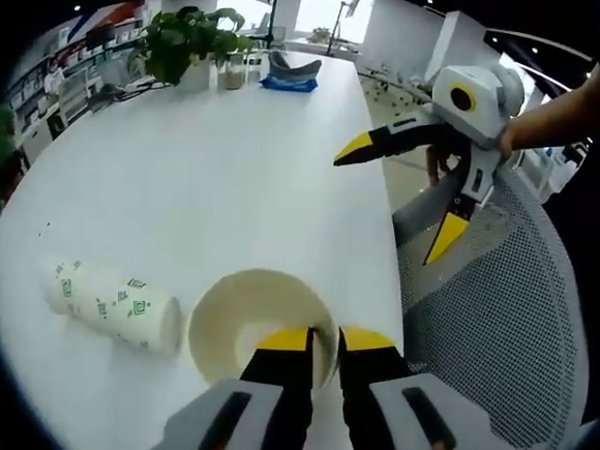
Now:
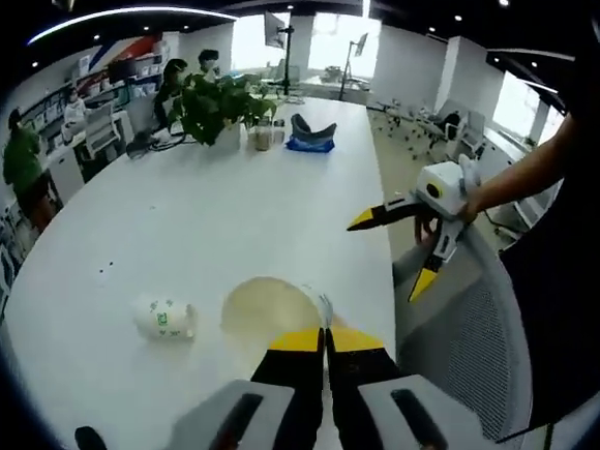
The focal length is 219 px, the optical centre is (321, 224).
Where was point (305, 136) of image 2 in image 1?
[284, 73]
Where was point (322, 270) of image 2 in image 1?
[294, 217]
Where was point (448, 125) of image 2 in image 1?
hidden
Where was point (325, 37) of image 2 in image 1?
[315, 1]
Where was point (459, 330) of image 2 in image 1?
[497, 311]
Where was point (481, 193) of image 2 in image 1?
[515, 127]
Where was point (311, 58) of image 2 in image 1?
[299, 21]
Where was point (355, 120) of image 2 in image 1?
[342, 71]
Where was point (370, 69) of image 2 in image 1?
[361, 35]
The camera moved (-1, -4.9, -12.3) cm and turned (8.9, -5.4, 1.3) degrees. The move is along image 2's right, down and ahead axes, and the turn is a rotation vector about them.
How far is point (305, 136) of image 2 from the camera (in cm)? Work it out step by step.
Match in image 1: (284, 73)
Lens distortion: too large to triangulate
Depth ≈ 73.1 cm
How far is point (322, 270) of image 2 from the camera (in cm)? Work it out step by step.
Match in image 1: (294, 217)
Lens distortion: small
Corrected for the turn = (294, 217) rotated by (-8.9, 5.4, -1.3) degrees = (315, 251)
Shift in y = 251 - 270 = -19 px
Pixels from centre = 251 - 224 = 27 px
Depth = (focal length · move down - pixels from centre · move ahead) / shift = (219 · (-4.9) - 27 · (-12.3)) / (-19) = (-1073.1 - (-332.1)) / (-19) = -741 / (-19) = 39.0 cm
